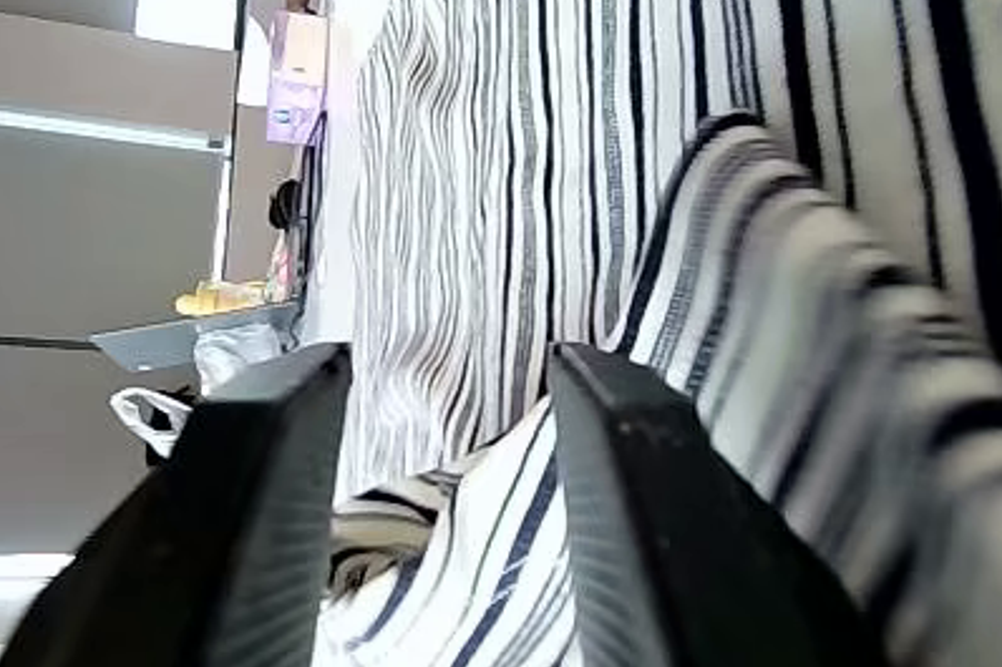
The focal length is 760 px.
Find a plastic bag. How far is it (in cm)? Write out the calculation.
Location: (225, 346)
Edges: (197, 368), (269, 328)
Size in the image = √((269 − 197)² + (368 − 328)²) = 82 px
Physical size ≈ 10.5 cm
Depth = focal length × physical size / size in the image = 760 × 10.5 / 82 = 97.3 cm
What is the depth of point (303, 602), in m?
0.08
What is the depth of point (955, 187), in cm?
9.2
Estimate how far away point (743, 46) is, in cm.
12.5
